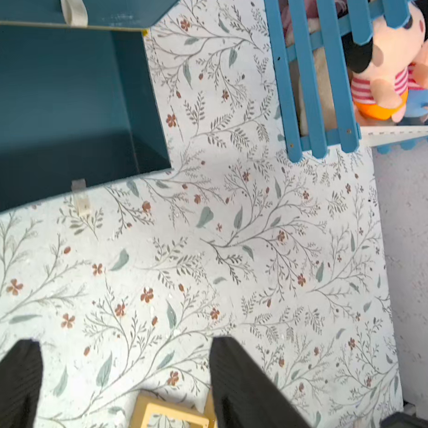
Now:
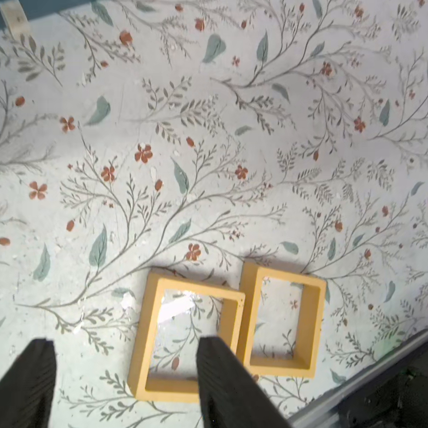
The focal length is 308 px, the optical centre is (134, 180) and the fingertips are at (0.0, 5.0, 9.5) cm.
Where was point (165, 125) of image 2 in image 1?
[165, 273]
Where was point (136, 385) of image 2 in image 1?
out of view
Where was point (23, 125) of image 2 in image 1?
[66, 268]
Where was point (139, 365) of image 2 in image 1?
out of view
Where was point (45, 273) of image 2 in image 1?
[62, 390]
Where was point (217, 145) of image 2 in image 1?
[200, 291]
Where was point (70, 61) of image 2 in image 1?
[106, 221]
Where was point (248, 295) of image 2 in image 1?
[211, 421]
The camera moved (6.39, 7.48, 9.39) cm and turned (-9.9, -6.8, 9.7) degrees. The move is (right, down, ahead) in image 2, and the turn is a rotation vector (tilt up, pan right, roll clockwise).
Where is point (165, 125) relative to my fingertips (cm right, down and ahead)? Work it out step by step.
Match in image 1: (165, 273)
Lens distortion: small, but non-square pixels can throw off triangulation
Depth ≈ 27.2 cm
Right of the camera ≈ 2.8 cm
Down from the camera ≈ -4.6 cm
Offset = (right, down, depth) - fingertips = (2.8, -4.6, 27.2) - (0.0, 5.0, 9.5) = (2.8, -9.6, 17.7) cm
Would closing now pinch that exact spot? no
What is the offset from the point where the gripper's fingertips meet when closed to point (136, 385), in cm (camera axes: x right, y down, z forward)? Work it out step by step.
Match in image 1: out of view, so can't triangulate
Depth ≈ 23.9 cm
Right of the camera ≈ 0.2 cm
Down from the camera ≈ 15.0 cm
Offset = (right, down, depth) - fingertips = (0.2, 15.0, 23.9) - (0.0, 5.0, 9.5) = (0.2, 10.0, 14.4) cm
Would closing now pinch that exact spot? no
